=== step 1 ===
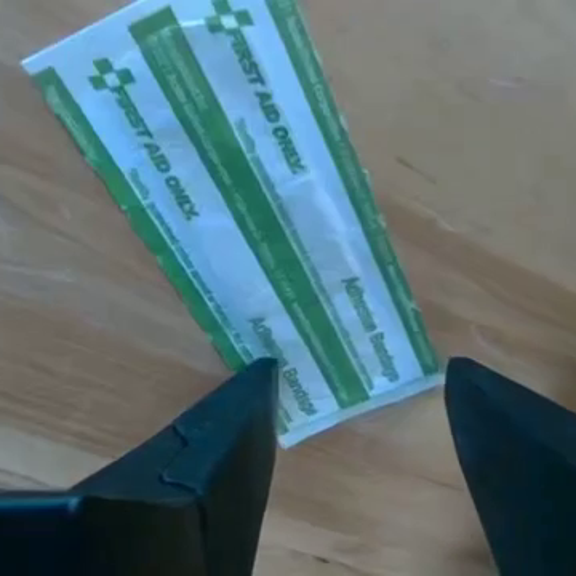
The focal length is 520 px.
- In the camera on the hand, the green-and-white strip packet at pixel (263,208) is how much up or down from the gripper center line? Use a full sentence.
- In the gripper frame, the vertical correction needed to align with the green-and-white strip packet at pixel (263,208) is 3.7 centimetres up.
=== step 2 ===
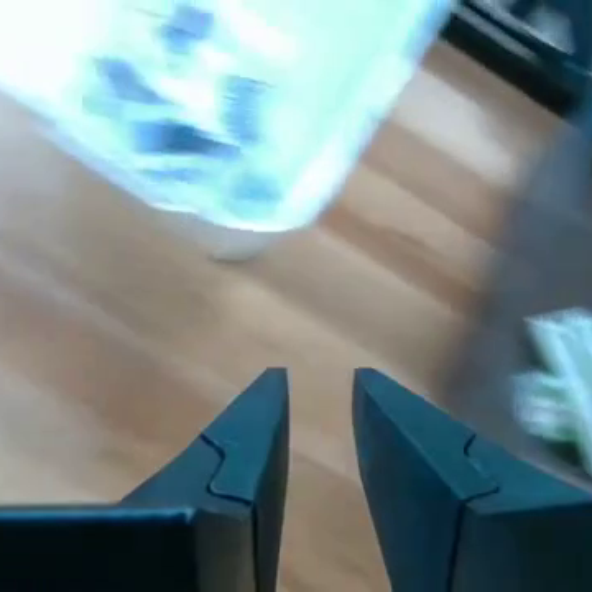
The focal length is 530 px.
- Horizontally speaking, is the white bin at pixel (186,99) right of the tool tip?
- no
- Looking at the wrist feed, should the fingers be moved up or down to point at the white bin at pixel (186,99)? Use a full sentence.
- To be aimed dead at the white bin at pixel (186,99), I should move in my camera view up.
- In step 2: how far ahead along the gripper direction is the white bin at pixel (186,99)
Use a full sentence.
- Moving straight along its axis, the tool tip reaches the level of the white bin at pixel (186,99) after 18.6 centimetres.
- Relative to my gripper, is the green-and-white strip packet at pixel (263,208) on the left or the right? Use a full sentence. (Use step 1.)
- To grasp the green-and-white strip packet at pixel (263,208), the jaws have to slide left.
